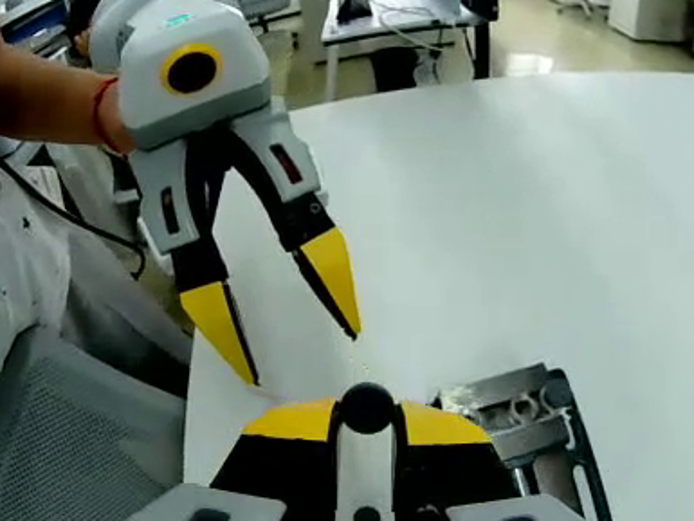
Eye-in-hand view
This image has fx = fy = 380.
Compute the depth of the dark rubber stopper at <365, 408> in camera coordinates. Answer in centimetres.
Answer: 11.3
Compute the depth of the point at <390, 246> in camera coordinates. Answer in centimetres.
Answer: 38.7
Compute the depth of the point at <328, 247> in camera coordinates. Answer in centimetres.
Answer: 18.7
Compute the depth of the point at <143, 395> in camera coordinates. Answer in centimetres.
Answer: 28.8
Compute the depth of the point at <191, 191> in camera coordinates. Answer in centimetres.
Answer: 17.7
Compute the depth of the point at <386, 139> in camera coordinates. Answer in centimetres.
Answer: 50.7
